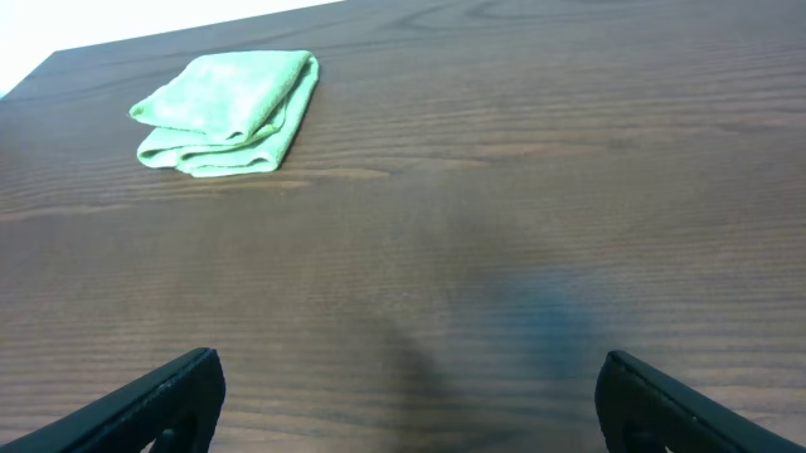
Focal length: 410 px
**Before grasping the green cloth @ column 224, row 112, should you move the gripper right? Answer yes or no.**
no

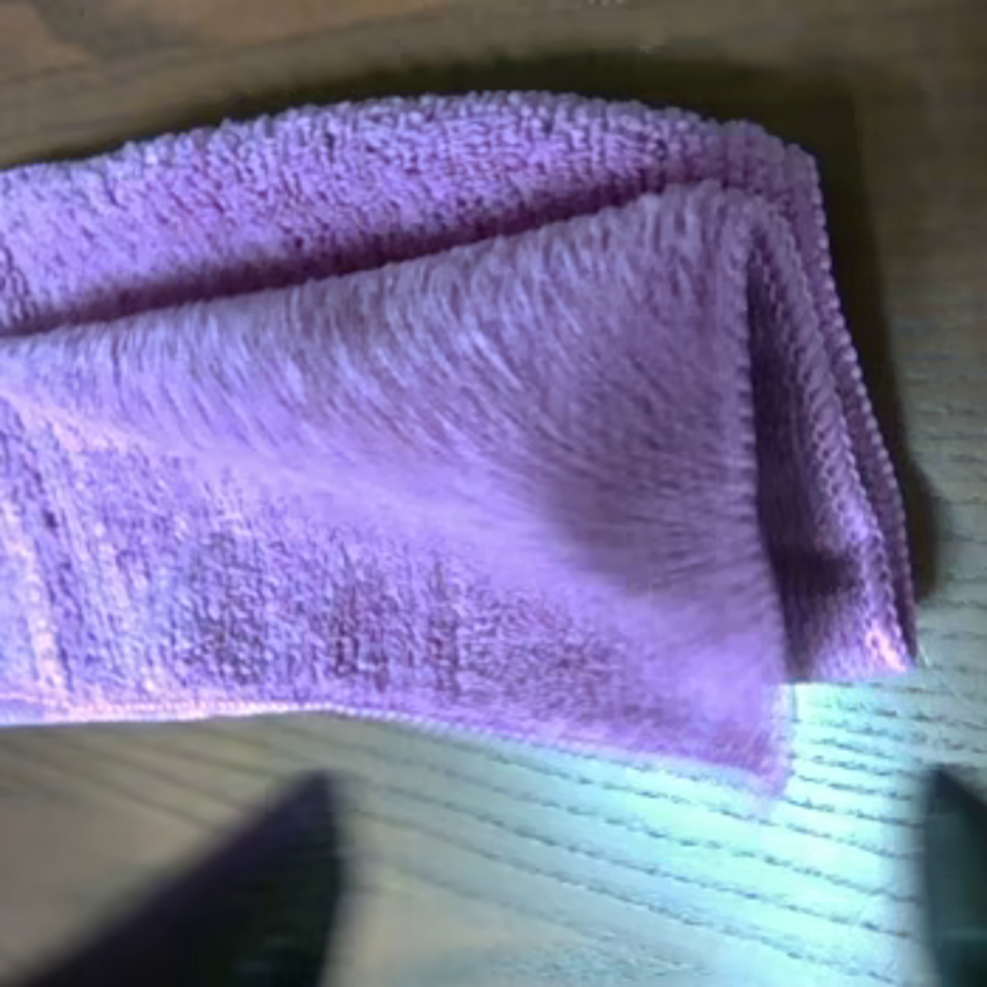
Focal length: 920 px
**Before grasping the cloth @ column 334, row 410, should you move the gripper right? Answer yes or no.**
no

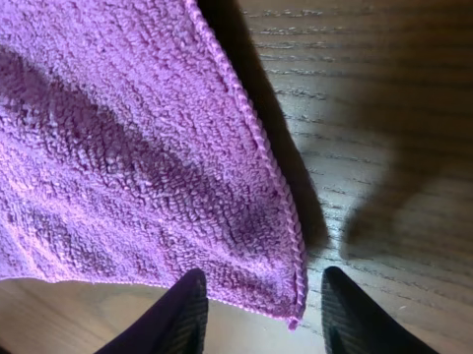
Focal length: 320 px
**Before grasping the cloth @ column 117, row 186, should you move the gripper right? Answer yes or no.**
no

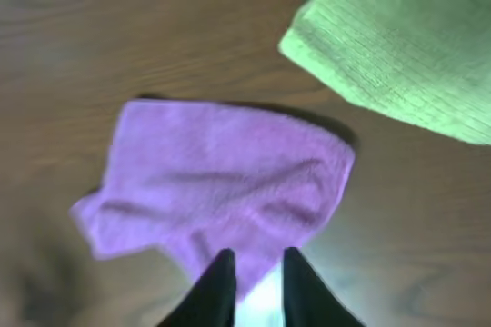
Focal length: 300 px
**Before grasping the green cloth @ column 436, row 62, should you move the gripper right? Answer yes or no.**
yes

